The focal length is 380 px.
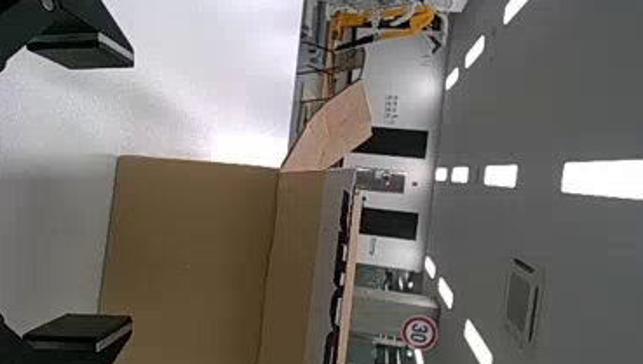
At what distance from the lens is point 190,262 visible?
255 mm

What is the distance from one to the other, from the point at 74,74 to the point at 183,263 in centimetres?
13.3

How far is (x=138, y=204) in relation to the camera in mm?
249

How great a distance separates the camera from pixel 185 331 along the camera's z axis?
25.2cm

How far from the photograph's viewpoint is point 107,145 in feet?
0.773

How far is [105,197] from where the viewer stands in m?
0.237

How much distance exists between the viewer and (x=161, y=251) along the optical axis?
0.252 meters

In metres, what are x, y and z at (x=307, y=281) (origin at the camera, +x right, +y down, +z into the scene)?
(-0.008, 0.060, 0.226)

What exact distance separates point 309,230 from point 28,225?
14.4cm

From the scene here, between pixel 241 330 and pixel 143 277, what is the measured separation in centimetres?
7.5

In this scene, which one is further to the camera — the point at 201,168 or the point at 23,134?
the point at 201,168

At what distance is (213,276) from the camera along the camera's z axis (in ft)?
0.840

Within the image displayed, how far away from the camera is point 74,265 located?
213 mm

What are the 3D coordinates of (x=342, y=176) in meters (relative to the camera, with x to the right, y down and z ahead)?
(0.012, -0.003, 0.215)

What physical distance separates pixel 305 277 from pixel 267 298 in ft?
0.160

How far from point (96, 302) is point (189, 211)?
0.270ft

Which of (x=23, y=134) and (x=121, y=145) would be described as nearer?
(x=23, y=134)

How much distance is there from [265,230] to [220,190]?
42mm

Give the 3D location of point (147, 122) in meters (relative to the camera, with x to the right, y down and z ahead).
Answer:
(-0.130, -0.044, 0.277)

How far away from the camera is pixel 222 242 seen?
10.16 inches
